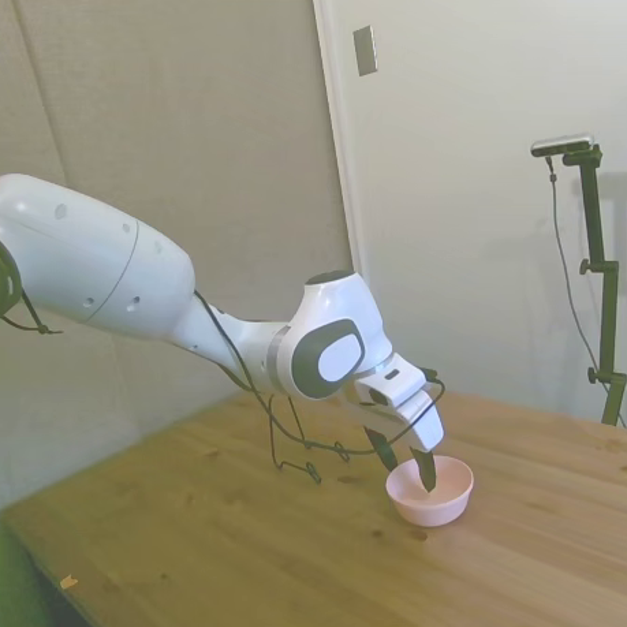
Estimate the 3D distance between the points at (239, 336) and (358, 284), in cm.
16.7
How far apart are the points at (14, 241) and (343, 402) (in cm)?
51.4
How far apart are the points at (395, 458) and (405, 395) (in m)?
0.21
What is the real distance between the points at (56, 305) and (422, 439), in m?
0.44
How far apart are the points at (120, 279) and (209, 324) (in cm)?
19.3
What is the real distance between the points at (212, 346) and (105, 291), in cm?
21.0
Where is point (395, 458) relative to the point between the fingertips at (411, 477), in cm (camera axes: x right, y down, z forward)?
-2.5, -2.1, 2.9
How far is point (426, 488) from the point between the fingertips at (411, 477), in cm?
4.9
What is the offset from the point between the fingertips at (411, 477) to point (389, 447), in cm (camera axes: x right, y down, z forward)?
-3.4, -4.1, 2.1
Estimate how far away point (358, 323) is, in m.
0.69
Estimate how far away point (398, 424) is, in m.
0.73
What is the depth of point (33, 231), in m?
0.42
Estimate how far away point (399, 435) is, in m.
0.74
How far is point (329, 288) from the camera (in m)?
0.67
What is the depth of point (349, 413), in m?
0.84
